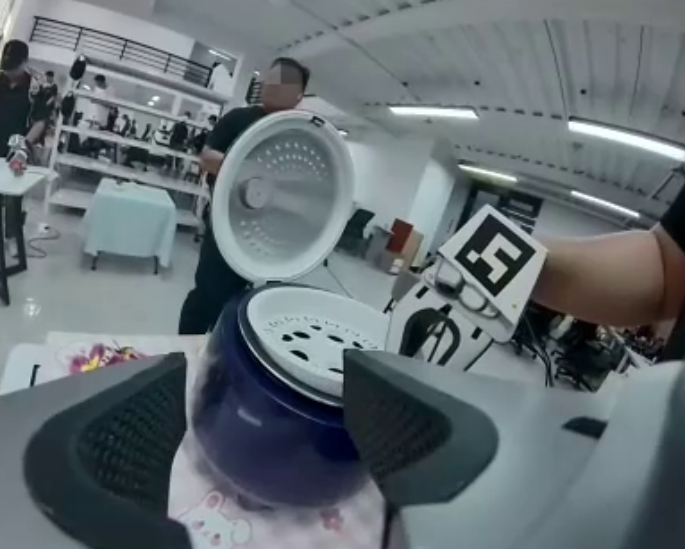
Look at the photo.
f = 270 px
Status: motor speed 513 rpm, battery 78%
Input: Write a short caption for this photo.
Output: Open rice cooker between gripper jaws
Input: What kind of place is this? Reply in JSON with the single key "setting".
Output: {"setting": "large indoor workspace with tables and shelves"}
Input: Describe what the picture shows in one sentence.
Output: A dark blue rice cooker with its lid open and a white perforated tray inside sits in front of two dark gripper jaws, with a person in dark clothes standing behind it and someone's arm reaching in from the right.
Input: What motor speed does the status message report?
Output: 513 rpm
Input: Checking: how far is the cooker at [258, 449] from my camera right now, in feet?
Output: 0.8 ft.
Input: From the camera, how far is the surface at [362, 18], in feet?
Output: 6.7 ft.
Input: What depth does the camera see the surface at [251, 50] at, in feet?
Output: 9.2 ft.
